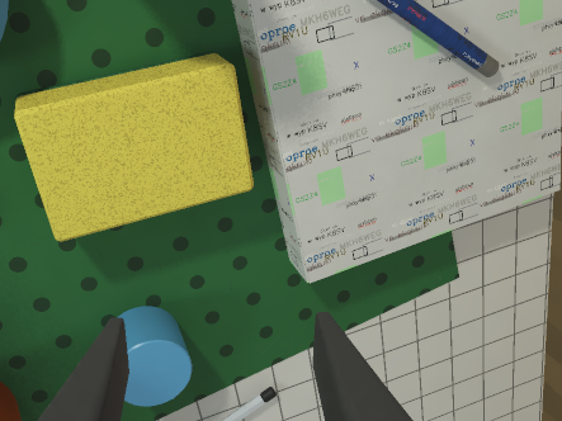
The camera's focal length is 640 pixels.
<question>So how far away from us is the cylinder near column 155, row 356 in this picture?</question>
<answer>About 34.4 cm</answer>
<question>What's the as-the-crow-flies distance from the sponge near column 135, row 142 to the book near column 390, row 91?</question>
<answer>About 13.5 cm</answer>
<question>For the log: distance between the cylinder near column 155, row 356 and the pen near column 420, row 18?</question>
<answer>About 22.1 cm</answer>
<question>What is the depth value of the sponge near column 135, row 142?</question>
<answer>About 29.6 cm</answer>
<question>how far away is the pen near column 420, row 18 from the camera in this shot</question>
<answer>About 31.8 cm</answer>
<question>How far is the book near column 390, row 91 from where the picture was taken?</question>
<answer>About 33.9 cm</answer>
